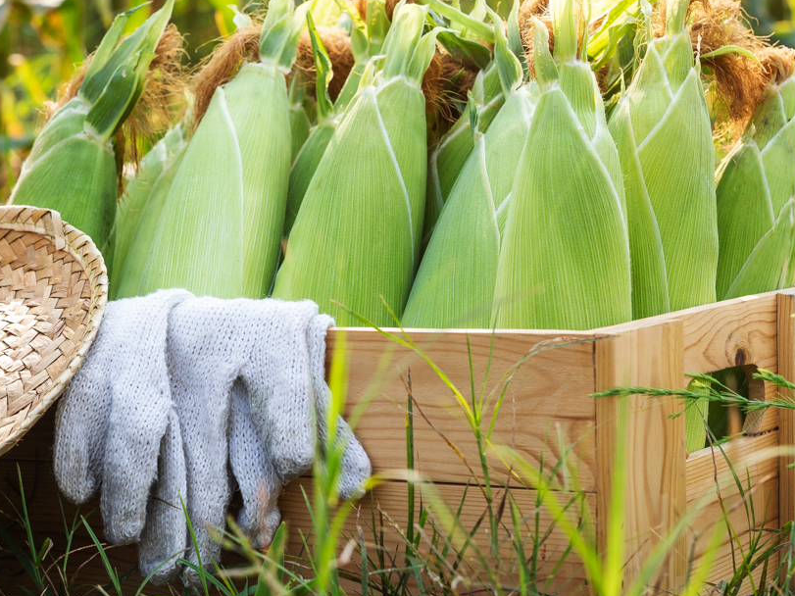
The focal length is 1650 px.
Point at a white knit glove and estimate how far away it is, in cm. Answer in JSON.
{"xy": [196, 422], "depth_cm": 78.1}
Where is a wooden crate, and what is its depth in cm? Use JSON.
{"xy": [492, 473], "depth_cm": 75.4}
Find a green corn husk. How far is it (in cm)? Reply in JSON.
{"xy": [567, 193], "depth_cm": 79.7}
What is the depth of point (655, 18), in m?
0.88
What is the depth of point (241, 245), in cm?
87.1
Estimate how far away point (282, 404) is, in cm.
76.2
